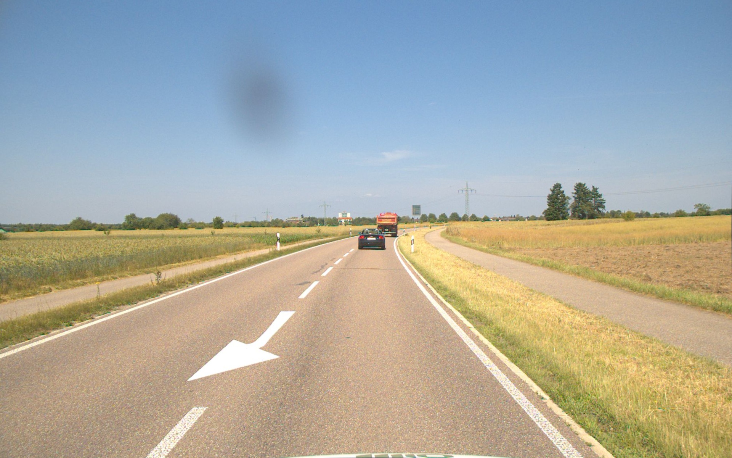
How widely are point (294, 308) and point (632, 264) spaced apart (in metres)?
21.7

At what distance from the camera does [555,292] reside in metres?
17.2

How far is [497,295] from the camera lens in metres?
14.1

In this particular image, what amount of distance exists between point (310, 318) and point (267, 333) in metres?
1.51

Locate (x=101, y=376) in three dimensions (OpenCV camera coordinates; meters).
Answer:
(-2.72, 1.45, 6.20)

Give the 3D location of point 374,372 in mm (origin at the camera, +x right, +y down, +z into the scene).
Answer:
(32, 1476, 6476)

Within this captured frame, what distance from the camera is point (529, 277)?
21772mm

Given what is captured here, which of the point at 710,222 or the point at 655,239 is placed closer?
the point at 655,239

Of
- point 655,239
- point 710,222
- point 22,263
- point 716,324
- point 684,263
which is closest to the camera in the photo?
point 716,324

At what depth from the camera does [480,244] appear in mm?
50726

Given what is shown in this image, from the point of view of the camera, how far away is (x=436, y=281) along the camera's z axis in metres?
17.1

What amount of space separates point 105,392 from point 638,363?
5620 mm

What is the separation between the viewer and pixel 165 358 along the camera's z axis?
7.11 metres

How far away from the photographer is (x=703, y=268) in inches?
985

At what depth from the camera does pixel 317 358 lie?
707 cm

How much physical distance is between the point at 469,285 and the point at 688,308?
192 inches

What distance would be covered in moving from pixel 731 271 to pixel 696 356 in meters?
17.4

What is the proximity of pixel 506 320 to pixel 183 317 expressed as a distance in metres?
5.25

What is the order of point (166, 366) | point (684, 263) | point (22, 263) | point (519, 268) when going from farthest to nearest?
1. point (684, 263)
2. point (519, 268)
3. point (22, 263)
4. point (166, 366)

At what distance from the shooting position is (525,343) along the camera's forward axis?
803cm

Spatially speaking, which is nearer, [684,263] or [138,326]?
[138,326]

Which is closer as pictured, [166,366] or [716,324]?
[166,366]

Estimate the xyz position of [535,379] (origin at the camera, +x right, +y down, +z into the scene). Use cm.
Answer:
(168, 151, 631)
